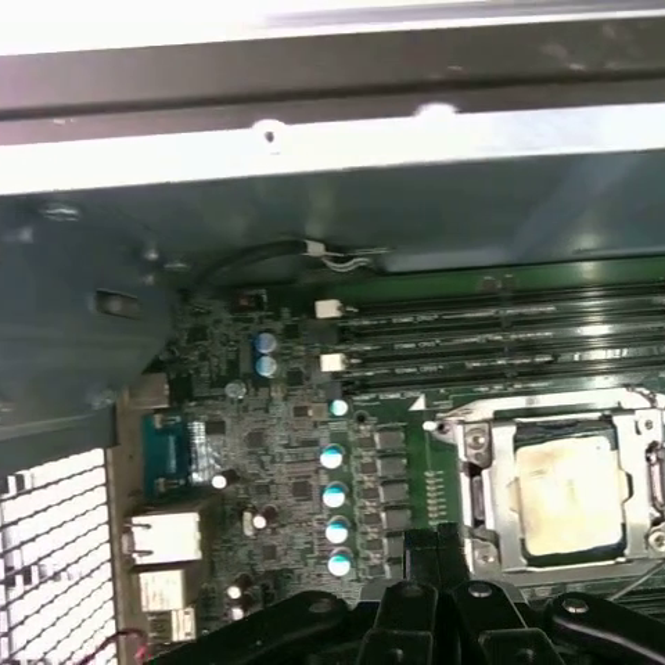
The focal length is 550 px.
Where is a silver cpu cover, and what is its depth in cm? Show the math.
Location: (564, 470)
Edges: (552, 394), (568, 581)
Size in the image = sqrt((568 - 552)^2 + (581 - 394)^2) = 188 px
Actual size ≈ 7.4 cm
Distance = focal length * actual size / size in the image = 550 * 7.4 / 188 = 21.6 cm
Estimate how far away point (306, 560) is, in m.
0.218
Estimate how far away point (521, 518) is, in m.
0.213
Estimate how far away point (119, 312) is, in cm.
14.2
